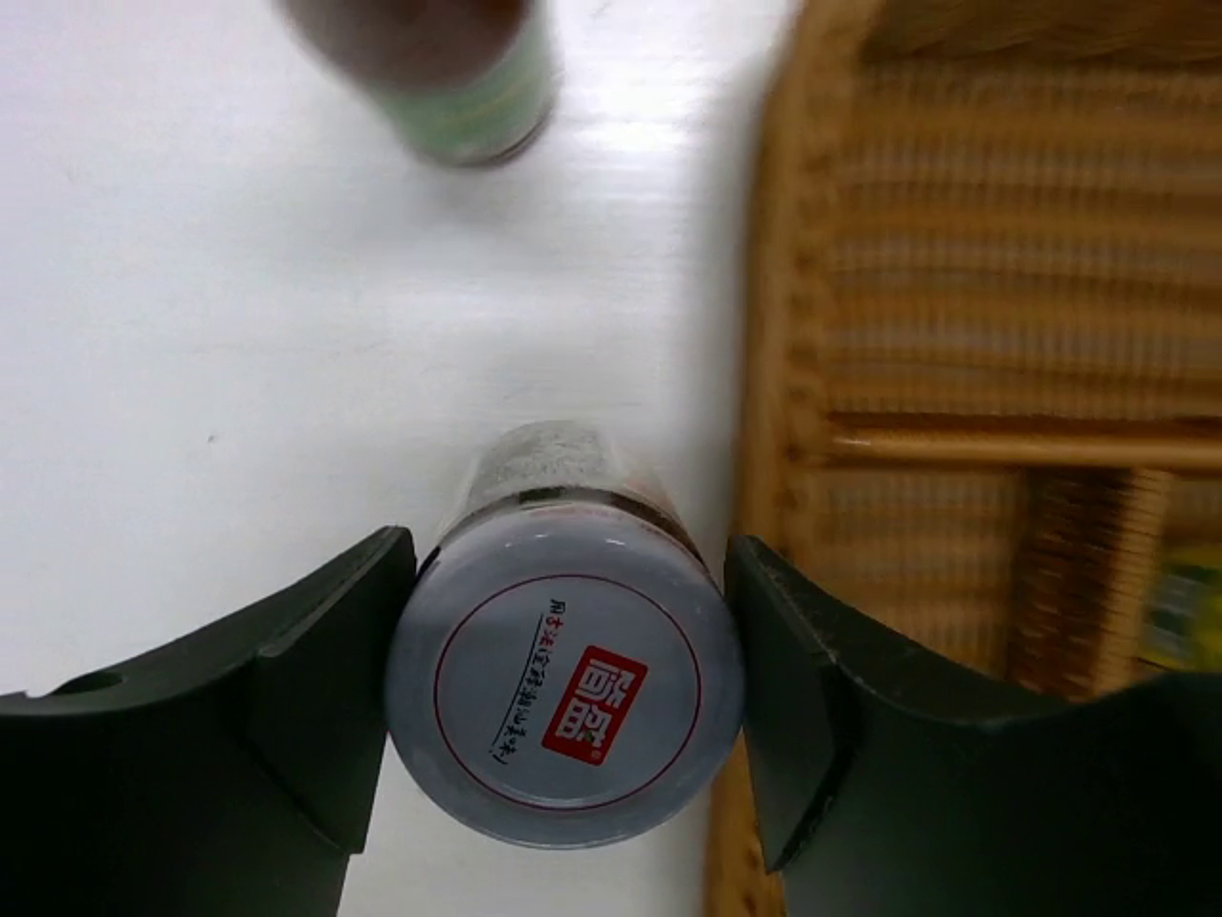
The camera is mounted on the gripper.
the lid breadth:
0.057 metres
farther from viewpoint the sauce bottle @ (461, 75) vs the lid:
the sauce bottle
